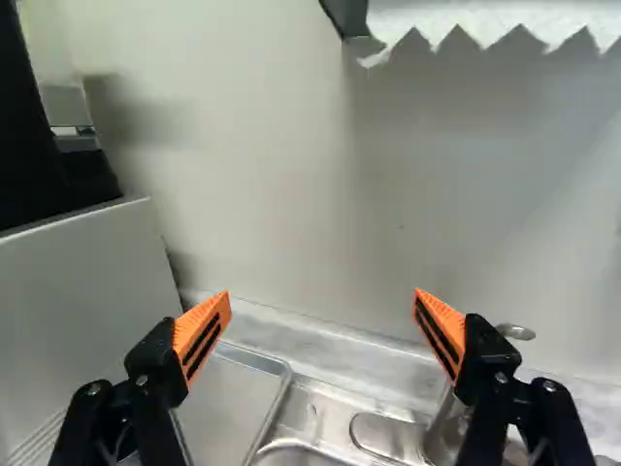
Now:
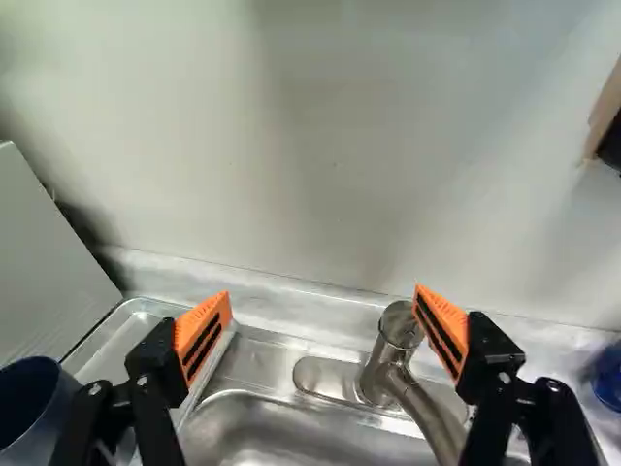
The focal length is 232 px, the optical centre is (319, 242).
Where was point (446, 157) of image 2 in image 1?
[501, 224]
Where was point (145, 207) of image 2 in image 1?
[228, 254]
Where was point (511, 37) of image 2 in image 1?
[549, 140]
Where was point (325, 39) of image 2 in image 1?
[403, 141]
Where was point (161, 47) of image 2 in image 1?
[278, 142]
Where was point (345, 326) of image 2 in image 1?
[400, 382]
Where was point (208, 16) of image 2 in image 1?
[318, 125]
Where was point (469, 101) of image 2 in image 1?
[518, 183]
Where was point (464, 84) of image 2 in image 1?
[513, 172]
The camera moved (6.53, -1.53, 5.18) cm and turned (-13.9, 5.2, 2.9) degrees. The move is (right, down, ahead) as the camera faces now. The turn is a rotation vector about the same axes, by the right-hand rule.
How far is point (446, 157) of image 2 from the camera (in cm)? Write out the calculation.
Match in image 1: (501, 224)
Lens distortion: small
Without the rotation = (501, 224) rotated by (13.9, -5.2, -2.9) degrees = (475, 159)
Shift in x = 475 - 446 = 29 px
Pixels from centre = 475 - 319 = 156 px
Depth = (focal length · move right - pixels from centre · move ahead) / shift = (232 · 6.53 - 156 · 5.18) / 29 = (1514.96 - 808.08) / 29 = 706.88 / 29 = 24.4 cm
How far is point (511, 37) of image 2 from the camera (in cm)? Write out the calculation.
Match in image 1: (549, 140)
Lens distortion: too large to triangulate
Depth by eye ≈ 17.5 cm
